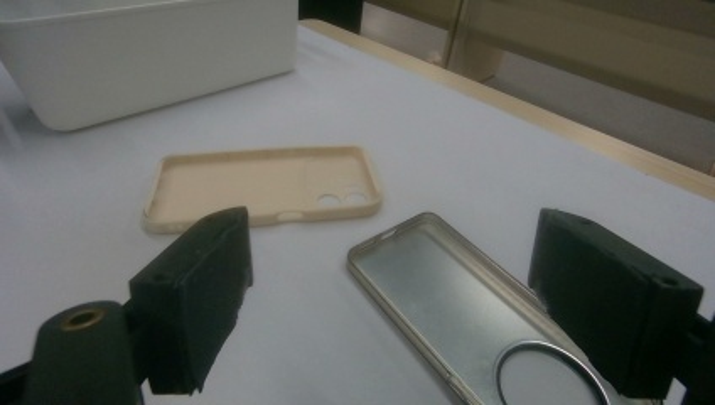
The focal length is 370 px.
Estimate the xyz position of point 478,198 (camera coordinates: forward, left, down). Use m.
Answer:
(0.296, -0.098, -0.003)

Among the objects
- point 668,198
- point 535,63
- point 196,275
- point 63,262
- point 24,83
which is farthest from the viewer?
point 535,63

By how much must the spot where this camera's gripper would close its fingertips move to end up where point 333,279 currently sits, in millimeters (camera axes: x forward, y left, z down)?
(115, 24, 41)

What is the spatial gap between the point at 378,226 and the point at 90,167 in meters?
0.23

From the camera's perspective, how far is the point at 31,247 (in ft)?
0.75

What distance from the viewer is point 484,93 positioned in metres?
0.49

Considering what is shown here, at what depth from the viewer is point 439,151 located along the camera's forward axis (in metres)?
0.34

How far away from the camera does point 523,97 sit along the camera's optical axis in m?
2.02

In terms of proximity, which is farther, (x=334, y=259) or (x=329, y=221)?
(x=329, y=221)

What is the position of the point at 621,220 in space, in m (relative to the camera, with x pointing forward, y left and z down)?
(0.287, -0.208, 0.014)

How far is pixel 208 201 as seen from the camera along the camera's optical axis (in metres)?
0.27

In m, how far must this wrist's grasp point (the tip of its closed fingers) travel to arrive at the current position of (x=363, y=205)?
0.15

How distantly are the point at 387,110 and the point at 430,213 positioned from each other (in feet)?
0.54

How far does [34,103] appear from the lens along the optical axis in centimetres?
29.6

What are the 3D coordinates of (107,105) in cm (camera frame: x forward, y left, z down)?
(32.4, 22.3, -8.6)

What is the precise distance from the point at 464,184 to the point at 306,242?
0.473 feet

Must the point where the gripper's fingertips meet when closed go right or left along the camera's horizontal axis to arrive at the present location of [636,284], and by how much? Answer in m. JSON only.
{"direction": "right", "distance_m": 0.043}

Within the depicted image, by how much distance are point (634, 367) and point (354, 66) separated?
46.0cm

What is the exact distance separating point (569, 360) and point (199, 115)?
0.36 metres

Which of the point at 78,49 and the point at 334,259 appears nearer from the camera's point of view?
the point at 334,259

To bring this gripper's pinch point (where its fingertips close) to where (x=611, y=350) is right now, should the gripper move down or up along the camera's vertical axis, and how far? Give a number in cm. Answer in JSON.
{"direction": "down", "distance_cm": 2.3}

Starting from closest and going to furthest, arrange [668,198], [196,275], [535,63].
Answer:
[196,275], [668,198], [535,63]

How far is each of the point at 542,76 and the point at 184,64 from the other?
2.41 meters

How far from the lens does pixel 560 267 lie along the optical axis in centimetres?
8.5

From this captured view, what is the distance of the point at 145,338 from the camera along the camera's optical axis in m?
0.06

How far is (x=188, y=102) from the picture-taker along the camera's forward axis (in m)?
0.38

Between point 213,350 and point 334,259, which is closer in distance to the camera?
point 213,350
